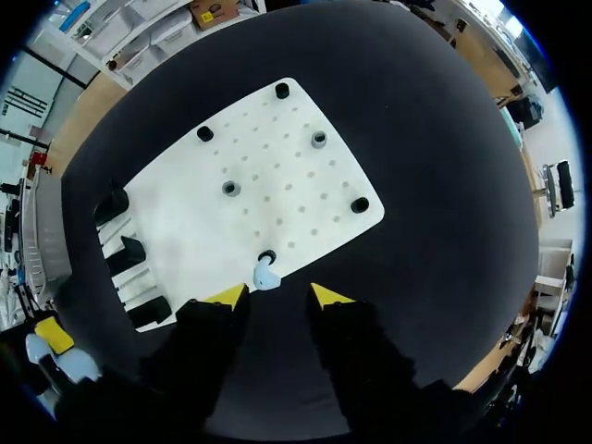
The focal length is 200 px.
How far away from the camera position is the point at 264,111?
15.7cm

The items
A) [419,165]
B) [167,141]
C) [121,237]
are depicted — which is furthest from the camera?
[167,141]

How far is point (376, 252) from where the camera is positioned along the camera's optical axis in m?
0.147

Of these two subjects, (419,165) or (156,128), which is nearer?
(419,165)

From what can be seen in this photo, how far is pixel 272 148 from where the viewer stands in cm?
15.4

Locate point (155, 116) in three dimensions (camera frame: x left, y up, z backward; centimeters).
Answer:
(15.6, 12.1, -17.7)

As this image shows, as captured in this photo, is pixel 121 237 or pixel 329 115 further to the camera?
pixel 329 115

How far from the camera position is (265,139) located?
0.155 m

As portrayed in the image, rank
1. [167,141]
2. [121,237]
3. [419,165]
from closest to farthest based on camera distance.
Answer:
[121,237] < [419,165] < [167,141]

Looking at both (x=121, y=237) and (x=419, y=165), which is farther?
(x=419, y=165)

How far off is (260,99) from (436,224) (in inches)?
7.93

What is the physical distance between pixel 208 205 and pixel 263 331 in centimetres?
12.0

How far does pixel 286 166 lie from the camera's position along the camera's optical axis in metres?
0.152

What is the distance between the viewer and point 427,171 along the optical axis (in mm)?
146

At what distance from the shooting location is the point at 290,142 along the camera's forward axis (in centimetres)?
15.3

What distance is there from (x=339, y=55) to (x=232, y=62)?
0.406 feet

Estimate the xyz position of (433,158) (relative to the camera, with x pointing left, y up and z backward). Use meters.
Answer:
(-0.146, 0.057, -0.146)

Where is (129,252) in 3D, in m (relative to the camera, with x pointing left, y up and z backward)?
(0.134, -0.032, -0.127)

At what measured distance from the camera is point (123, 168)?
6.97 inches

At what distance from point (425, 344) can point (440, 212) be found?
0.143 meters

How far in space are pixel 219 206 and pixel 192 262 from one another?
0.055 metres

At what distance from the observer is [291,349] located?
0.487 ft

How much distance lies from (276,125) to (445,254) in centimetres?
20.0
